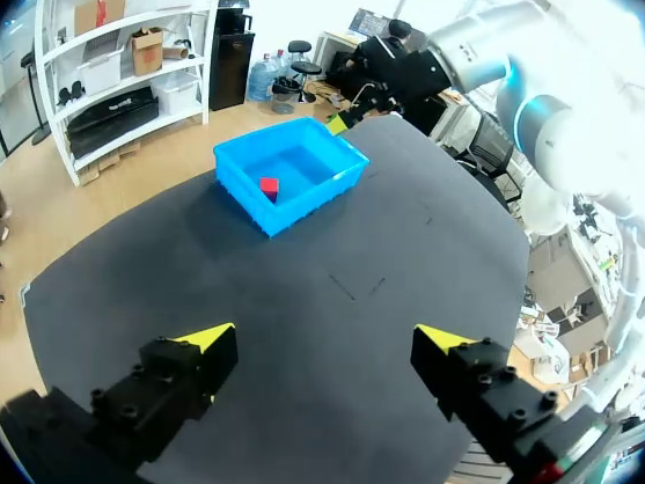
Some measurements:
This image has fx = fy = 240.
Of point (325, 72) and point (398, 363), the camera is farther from point (325, 72).
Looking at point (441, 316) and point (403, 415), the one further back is point (441, 316).
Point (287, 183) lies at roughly 43 cm from the camera.
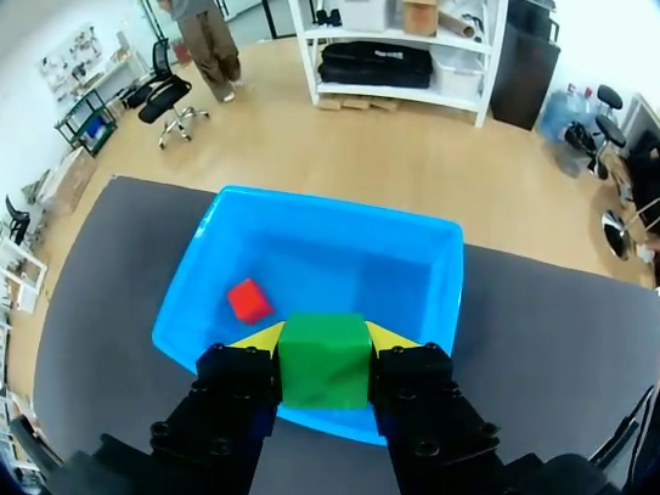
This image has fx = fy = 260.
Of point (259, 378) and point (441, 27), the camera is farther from point (441, 27).
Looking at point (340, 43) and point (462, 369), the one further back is point (340, 43).
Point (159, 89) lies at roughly 128 cm from the camera.
